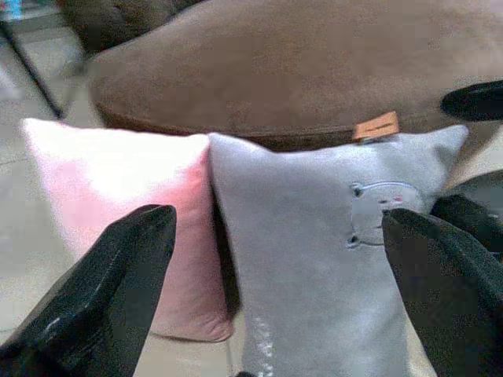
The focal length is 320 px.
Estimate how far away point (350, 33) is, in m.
0.393
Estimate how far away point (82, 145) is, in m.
0.374
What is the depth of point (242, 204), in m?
0.360
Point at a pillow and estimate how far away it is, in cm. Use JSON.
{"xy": [324, 305], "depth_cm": 36.9}
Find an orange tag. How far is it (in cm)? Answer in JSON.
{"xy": [383, 126], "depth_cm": 35.7}
